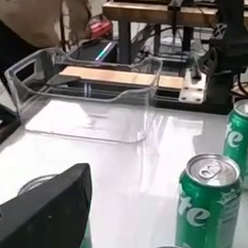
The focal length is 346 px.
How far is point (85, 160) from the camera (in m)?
0.571
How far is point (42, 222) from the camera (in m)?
0.075
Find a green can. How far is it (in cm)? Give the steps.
Location: (208, 207)
Edges: (177, 209), (237, 214)
Span in pixels = sqrt((237 - 177)^2 + (214 - 209)^2) = 60 px
Real span: about 6.2 cm
Depth = focal length * real span / span in pixels = 346 * 6.2 / 60 = 35.8 cm
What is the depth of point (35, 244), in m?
0.072
